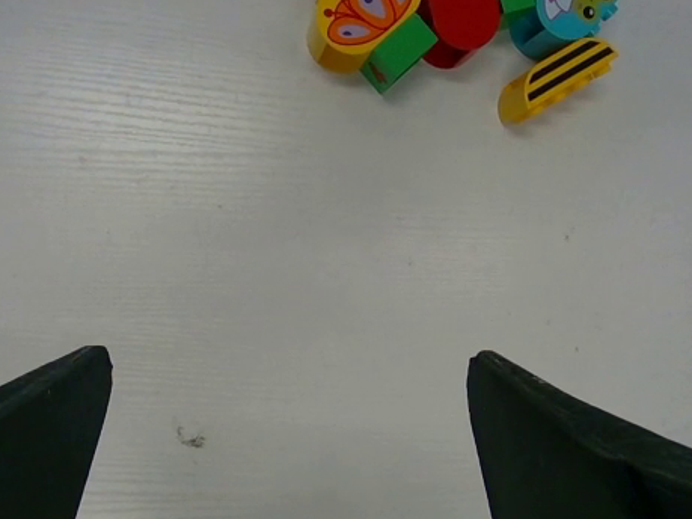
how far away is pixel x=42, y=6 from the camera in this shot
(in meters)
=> 0.305 meters
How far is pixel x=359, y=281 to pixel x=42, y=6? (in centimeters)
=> 22.4 centimeters
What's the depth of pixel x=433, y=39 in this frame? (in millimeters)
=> 316 millimeters
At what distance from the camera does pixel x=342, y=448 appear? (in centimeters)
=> 33.1 centimeters
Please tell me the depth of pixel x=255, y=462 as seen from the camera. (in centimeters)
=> 32.0 centimeters
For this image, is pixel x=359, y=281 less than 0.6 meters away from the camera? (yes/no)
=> yes
